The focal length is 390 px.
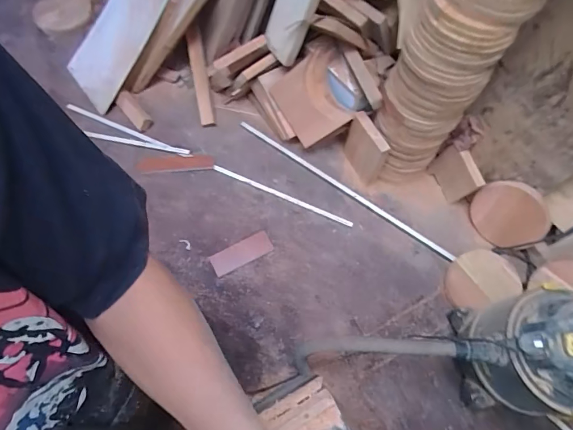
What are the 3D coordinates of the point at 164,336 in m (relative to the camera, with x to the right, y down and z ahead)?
(-0.099, 0.099, 0.317)

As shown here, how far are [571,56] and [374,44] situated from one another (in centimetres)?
57.1

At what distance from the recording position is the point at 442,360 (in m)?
1.252

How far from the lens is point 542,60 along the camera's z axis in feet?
3.920

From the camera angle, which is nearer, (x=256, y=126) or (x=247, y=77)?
(x=247, y=77)

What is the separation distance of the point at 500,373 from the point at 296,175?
89.8 cm

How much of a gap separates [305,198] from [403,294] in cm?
47.9

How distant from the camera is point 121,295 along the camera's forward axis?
1.028 ft

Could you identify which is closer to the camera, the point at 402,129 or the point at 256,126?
the point at 402,129

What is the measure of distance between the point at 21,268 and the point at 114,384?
275mm

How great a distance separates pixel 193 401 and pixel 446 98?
103.0 centimetres

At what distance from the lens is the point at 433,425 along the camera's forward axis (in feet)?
3.892

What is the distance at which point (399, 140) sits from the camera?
1.267 metres

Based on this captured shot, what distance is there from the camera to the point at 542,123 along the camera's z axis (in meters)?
1.161

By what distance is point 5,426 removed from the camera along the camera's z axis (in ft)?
1.042

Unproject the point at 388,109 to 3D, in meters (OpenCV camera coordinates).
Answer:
(0.312, -0.323, 1.201)

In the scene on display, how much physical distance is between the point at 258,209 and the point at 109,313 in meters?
1.092

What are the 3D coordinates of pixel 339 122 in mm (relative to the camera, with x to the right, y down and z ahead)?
(184, -322, 1361)

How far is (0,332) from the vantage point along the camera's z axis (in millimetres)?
264

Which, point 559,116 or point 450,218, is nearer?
point 559,116

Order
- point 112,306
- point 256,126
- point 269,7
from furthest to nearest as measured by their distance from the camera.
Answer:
point 256,126 > point 269,7 > point 112,306

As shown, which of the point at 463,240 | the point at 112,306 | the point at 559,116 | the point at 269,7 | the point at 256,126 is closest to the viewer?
the point at 112,306

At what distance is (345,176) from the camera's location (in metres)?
1.487
